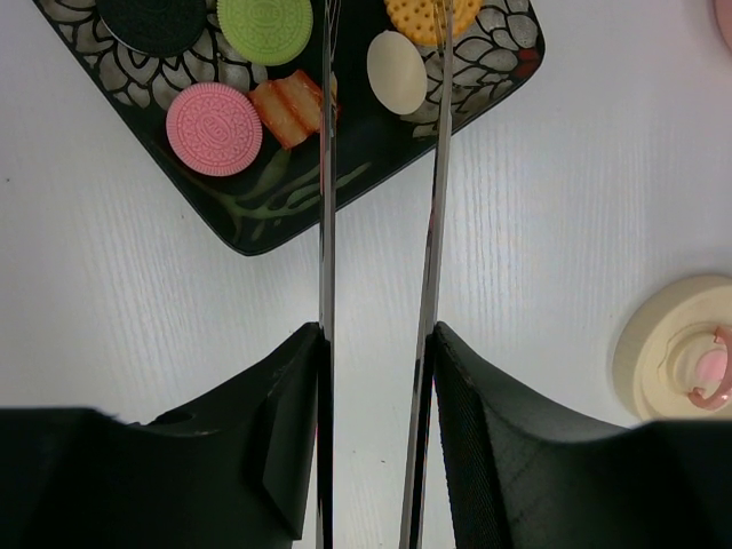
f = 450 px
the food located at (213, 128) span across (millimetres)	44
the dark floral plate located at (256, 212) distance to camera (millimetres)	227
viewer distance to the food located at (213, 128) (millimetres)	213
